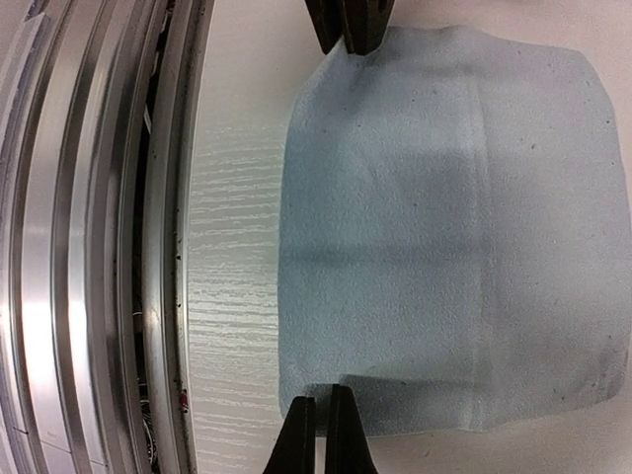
Q1. What depth would a depth sensor at the camera report for point x=554, y=62? Roughly is fine. Answer in a sentence.
A1. Its depth is about 4 inches.

Q2. Checking: how far is point x=209, y=136 from my camera right now? Roughly is fine. Tell me briefly.
A2. About 4 inches from the camera.

Q3. Can you measure point x=410, y=197 to point x=576, y=336? Roughly is fine. Tell me briefly.
A3. Close to 3 inches.

